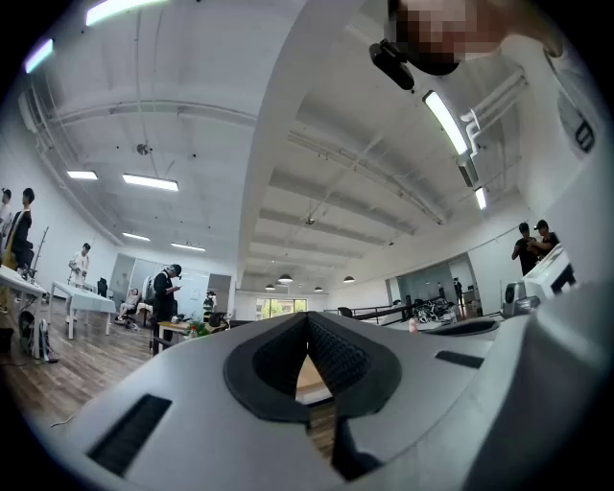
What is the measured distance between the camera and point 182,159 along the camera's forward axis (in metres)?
2.231

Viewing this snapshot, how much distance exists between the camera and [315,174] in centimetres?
293.9

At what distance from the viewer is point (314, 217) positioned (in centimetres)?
431.1

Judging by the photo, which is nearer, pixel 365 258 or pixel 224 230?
pixel 224 230

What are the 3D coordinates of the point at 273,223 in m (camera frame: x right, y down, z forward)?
(-1.114, -0.658, 4.796)

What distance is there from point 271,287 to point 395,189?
20.180 feet

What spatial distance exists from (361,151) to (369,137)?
0.296 metres

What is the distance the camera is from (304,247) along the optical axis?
6.133 meters

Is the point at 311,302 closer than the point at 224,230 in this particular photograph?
No

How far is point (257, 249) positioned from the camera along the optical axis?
6314 mm

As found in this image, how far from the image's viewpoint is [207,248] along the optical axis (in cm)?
552.0

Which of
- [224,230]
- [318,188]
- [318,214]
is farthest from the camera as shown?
[224,230]

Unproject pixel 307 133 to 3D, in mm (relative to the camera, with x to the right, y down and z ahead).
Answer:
(8, -1665, 1895)

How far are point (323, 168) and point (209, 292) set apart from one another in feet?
19.864

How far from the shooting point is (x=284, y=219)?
4.429 meters

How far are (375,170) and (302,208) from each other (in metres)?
2.238

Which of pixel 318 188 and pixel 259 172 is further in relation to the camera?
pixel 318 188

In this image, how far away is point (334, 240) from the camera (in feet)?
19.251

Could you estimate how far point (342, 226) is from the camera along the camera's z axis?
16.507 ft

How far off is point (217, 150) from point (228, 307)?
18.316ft

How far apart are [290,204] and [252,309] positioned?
5.107m

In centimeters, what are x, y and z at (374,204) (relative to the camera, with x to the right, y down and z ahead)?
(192.6, -110.3, 384.4)

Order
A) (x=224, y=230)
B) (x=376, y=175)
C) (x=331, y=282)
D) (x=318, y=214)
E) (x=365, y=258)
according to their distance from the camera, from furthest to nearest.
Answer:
(x=331, y=282) → (x=365, y=258) → (x=224, y=230) → (x=318, y=214) → (x=376, y=175)
